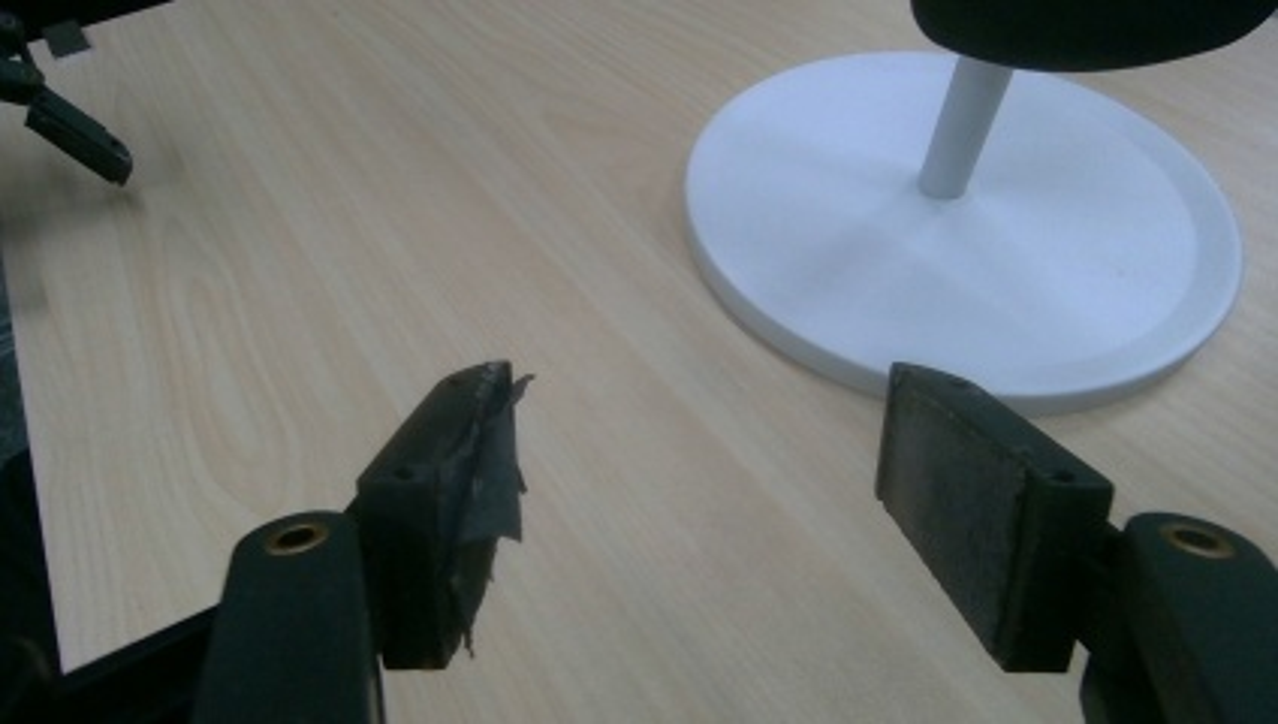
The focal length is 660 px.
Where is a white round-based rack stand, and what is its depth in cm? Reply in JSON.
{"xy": [1044, 285], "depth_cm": 23.2}
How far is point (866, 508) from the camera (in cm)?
19.6
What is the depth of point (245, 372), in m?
0.241
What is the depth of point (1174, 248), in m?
0.239
